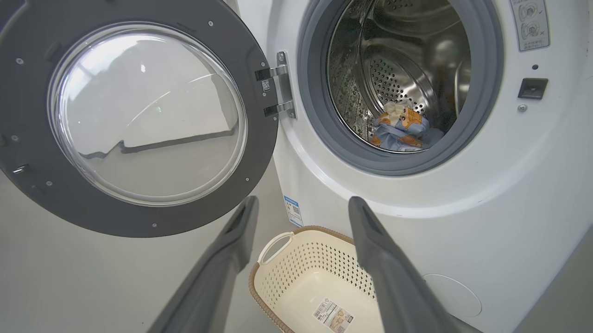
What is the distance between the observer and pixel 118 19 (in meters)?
0.30

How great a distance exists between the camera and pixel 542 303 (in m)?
0.29

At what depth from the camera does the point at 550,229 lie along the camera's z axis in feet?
0.82

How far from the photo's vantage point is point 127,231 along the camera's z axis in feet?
1.31

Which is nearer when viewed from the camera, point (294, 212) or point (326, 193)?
point (326, 193)

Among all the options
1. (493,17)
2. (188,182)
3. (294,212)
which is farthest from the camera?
(294,212)

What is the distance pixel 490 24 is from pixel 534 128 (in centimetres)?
12.1

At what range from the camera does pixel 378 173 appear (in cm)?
42.2

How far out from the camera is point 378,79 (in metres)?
0.64

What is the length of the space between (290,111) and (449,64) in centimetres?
40.5

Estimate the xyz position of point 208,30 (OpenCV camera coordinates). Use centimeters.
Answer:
(-14.1, -22.1, 36.5)

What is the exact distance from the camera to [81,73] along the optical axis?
0.30 m

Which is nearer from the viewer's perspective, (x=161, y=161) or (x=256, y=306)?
(x=161, y=161)

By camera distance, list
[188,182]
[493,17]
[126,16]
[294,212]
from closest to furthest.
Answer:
[493,17] → [126,16] → [188,182] → [294,212]

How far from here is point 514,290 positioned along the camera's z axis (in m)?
0.31

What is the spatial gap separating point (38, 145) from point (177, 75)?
0.21m

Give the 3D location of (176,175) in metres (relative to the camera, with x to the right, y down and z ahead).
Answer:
(-0.218, 0.017, 0.416)

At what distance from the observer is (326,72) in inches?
18.46

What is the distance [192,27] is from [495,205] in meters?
0.50

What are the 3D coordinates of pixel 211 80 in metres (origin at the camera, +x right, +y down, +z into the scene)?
(-0.146, -0.148, 0.390)

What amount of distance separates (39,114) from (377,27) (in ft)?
2.28

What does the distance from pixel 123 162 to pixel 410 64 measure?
67.9 centimetres

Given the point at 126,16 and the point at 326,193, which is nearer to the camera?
the point at 126,16
